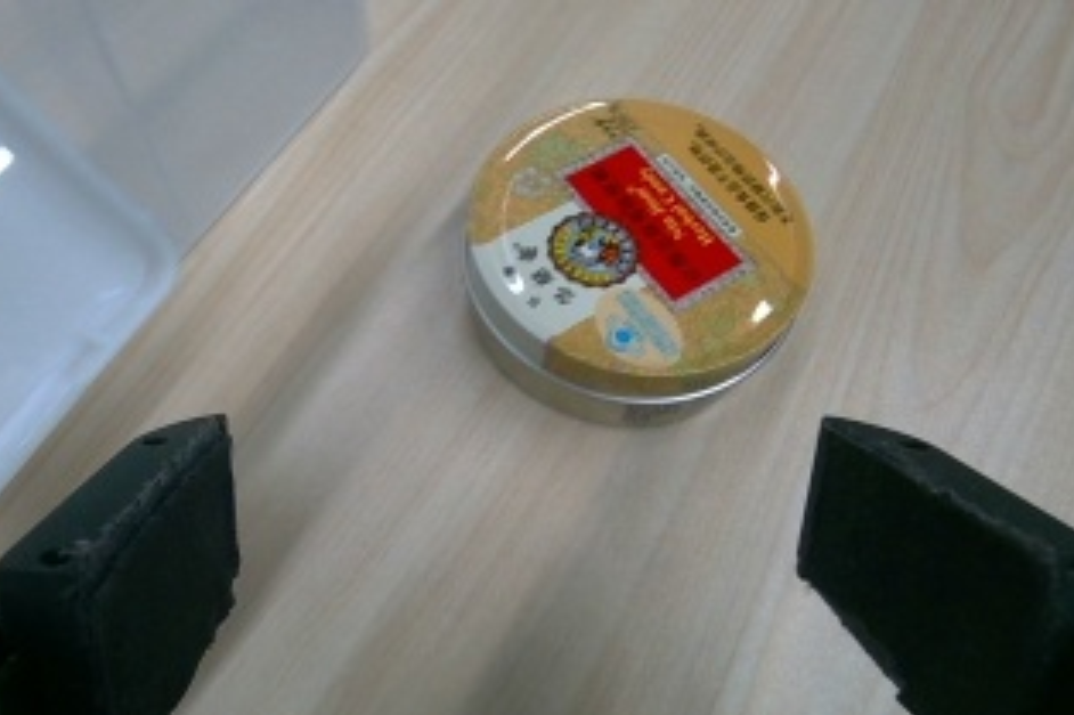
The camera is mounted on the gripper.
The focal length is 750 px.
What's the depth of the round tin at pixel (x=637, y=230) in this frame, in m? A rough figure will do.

0.15

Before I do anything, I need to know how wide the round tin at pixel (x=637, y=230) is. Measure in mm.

68

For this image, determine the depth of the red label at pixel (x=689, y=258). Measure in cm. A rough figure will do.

15

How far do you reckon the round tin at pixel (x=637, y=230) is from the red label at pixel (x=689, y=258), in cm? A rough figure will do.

1

